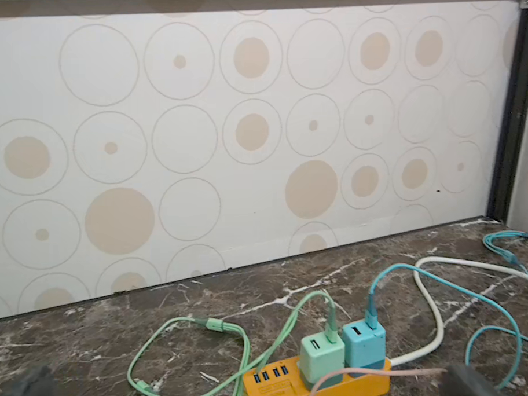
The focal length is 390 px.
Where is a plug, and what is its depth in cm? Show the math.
Pixel: (320, 347)
Endpoints: (299, 368), (341, 340)
Size in the image = √((341 − 299)² + (368 − 340)²) = 50 px
Real size ≈ 4.9 cm
Depth = focal length × real size / size in the image = 390 × 4.9 / 50 = 38.2 cm
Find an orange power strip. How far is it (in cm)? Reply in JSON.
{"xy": [278, 393], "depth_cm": 39.0}
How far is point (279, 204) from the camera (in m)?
0.70
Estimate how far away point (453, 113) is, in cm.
75.7
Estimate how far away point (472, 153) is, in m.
0.80
